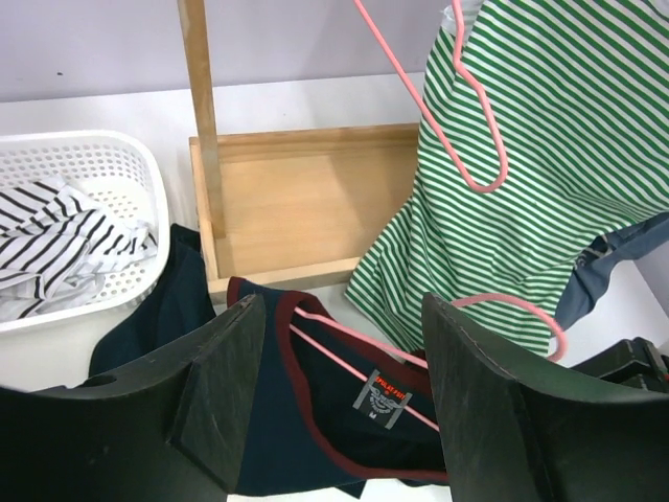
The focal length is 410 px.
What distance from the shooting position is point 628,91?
39.7 cm

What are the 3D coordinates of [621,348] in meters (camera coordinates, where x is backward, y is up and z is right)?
(-0.250, -0.060, 0.174)

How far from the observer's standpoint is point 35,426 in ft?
0.15

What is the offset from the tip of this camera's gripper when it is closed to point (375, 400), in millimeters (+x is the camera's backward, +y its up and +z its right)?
(-225, -117, 32)

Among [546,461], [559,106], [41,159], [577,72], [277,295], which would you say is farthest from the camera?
[41,159]

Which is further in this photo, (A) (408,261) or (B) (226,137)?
(B) (226,137)

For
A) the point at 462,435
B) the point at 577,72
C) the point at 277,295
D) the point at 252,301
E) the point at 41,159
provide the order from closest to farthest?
the point at 462,435 → the point at 252,301 → the point at 277,295 → the point at 577,72 → the point at 41,159

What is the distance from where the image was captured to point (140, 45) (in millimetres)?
593

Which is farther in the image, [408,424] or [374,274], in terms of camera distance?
[374,274]

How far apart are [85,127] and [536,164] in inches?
25.19

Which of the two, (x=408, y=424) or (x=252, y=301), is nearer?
(x=252, y=301)

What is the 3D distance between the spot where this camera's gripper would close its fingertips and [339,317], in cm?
41.6

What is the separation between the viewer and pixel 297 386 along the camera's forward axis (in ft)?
1.24

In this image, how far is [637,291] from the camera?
68.3 cm

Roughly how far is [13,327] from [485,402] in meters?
0.48

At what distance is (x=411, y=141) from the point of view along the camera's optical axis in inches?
27.41

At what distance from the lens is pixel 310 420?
37.6 centimetres

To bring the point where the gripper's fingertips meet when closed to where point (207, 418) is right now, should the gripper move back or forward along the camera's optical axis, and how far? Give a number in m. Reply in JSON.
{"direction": "back", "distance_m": 0.061}

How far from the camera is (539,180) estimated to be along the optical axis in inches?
19.90

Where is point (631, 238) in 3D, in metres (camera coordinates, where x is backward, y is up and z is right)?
(-0.542, 0.017, 0.392)

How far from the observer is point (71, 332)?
0.48 m

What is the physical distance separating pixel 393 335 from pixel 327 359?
0.651 feet

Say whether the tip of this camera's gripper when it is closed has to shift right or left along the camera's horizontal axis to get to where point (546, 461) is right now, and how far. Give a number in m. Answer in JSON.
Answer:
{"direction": "right", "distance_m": 0.030}

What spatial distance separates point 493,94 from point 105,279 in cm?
51.8

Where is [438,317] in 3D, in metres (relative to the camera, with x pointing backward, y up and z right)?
(-0.123, -0.020, 0.030)

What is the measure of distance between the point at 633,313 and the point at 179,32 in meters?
0.83

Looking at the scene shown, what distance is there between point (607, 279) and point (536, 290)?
0.17 metres
